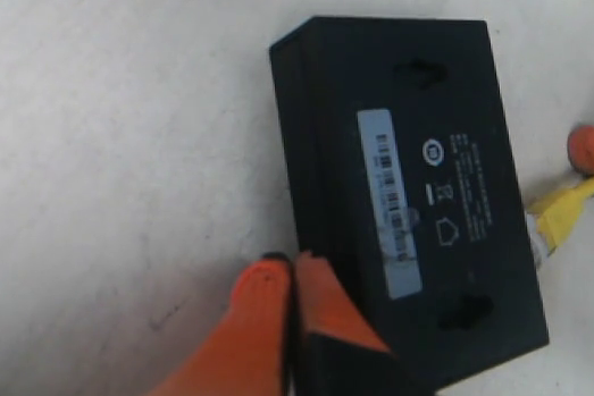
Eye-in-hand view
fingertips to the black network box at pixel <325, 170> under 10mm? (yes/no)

No

